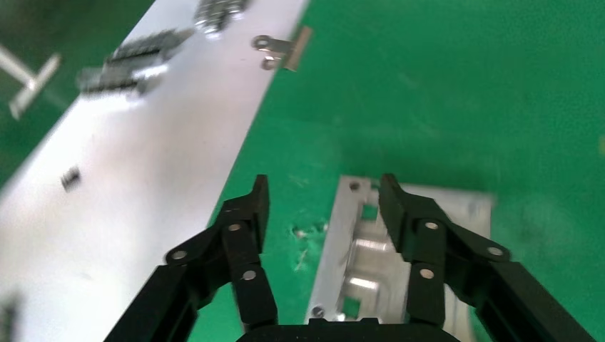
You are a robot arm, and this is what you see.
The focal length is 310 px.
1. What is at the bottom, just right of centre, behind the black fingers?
It is a silver metal plate or bracket with cut-out holes.
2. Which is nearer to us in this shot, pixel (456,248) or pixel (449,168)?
pixel (456,248)
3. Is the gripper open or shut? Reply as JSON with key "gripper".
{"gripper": "open"}
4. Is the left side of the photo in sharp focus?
No, the left side of the photo is blurry.
